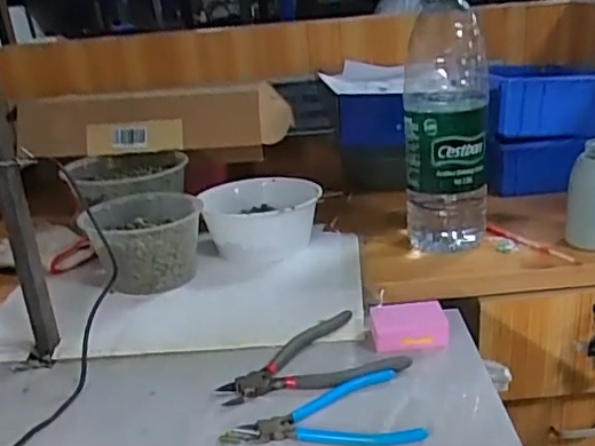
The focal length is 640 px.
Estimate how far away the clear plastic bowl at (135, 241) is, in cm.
79.6
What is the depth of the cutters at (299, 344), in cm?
61.5
